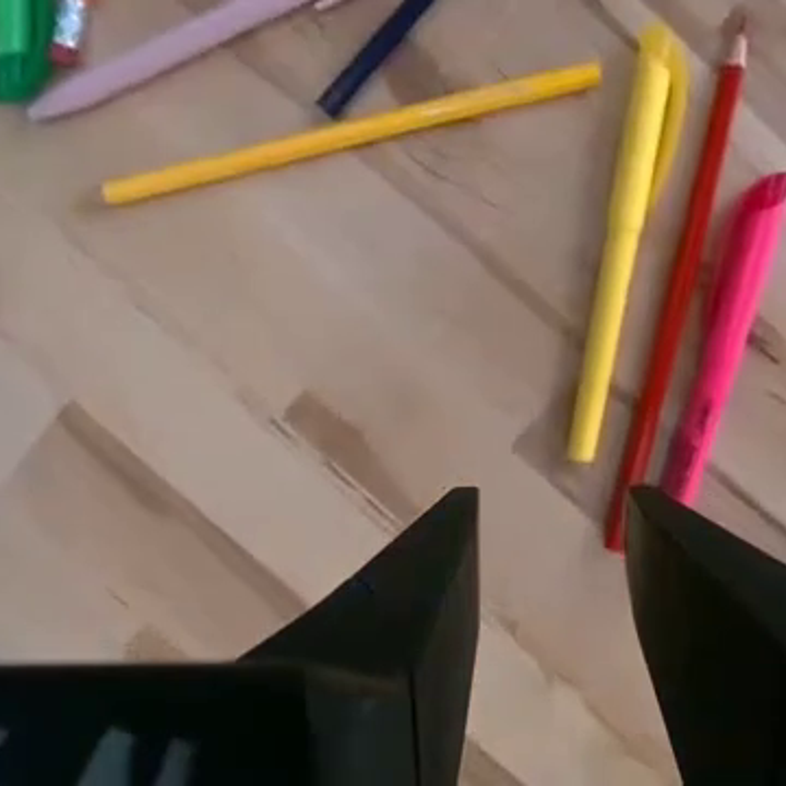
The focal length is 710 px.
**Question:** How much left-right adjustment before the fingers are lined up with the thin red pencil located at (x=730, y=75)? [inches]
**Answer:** 2.5 inches to the right

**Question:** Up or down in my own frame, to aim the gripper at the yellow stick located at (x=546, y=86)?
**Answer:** up

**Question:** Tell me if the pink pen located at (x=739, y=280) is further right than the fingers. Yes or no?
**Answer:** yes

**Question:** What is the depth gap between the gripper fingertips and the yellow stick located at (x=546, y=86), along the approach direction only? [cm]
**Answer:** about 14.3 centimetres

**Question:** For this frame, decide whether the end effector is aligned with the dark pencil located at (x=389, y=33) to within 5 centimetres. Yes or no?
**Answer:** no

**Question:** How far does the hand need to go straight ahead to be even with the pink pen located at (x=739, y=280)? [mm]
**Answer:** about 124 millimetres

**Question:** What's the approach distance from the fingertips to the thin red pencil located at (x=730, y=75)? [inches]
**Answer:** about 5.7 inches

